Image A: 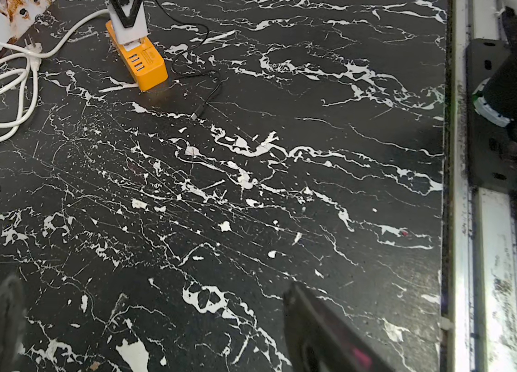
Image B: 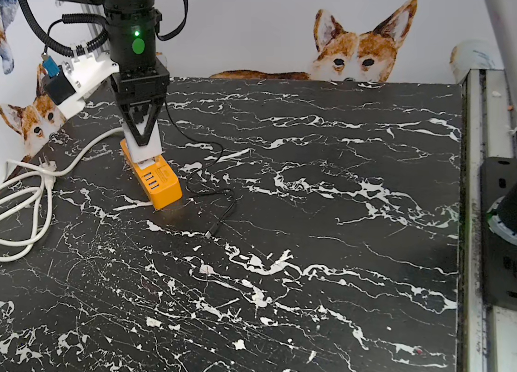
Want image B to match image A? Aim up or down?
Down

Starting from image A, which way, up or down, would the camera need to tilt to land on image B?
Up

